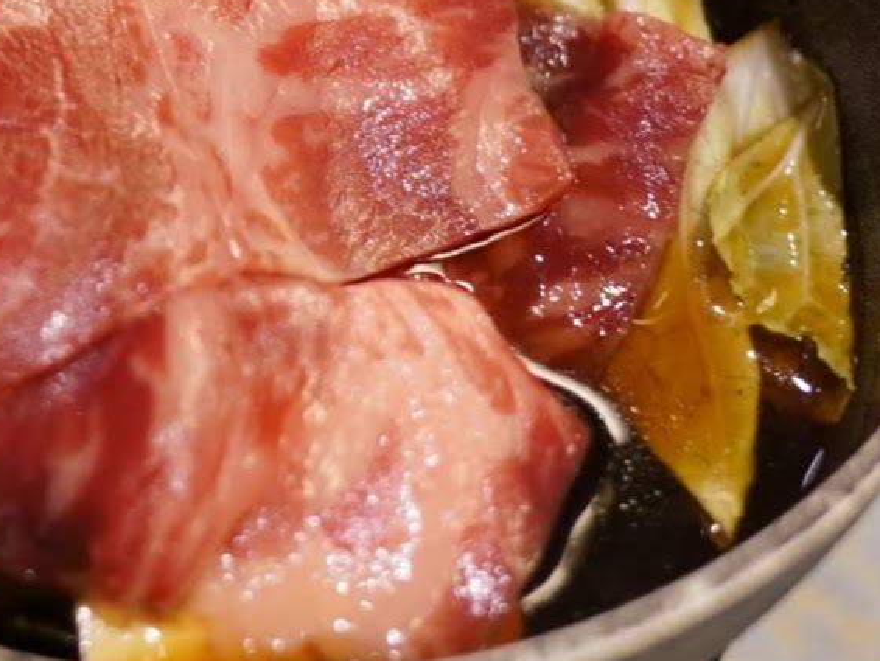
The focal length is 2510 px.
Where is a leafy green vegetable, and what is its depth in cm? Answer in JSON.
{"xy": [740, 269], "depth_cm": 28.6}
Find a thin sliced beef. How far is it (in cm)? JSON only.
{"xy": [50, 83], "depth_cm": 26.4}
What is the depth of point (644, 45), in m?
0.290
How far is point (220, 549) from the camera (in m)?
0.250
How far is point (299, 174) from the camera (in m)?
0.270
